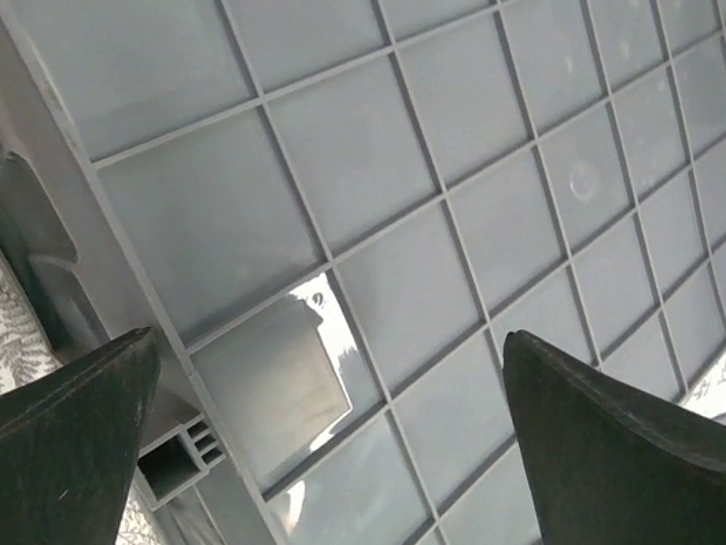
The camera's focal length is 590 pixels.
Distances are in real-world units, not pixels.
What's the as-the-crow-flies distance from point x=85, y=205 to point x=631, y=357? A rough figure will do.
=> roughly 24 centimetres
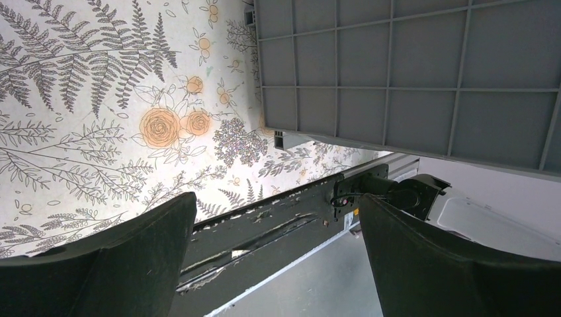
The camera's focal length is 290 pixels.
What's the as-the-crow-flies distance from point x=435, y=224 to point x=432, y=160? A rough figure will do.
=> roughly 37 centimetres
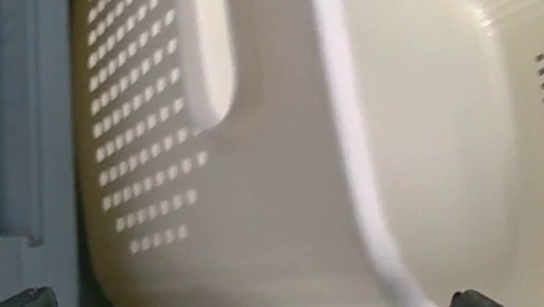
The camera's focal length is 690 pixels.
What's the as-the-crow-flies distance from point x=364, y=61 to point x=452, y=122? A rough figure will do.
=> roughly 9 centimetres
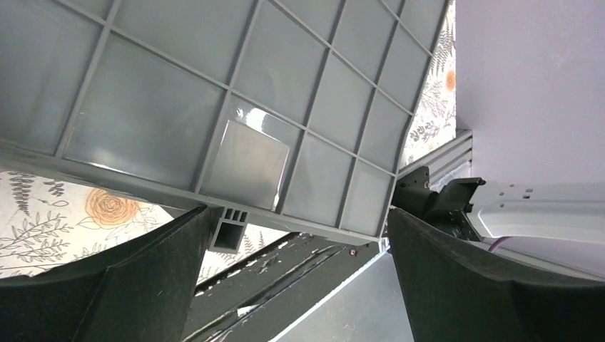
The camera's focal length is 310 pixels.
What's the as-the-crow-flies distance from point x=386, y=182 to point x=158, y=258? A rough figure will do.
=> roughly 16 centimetres
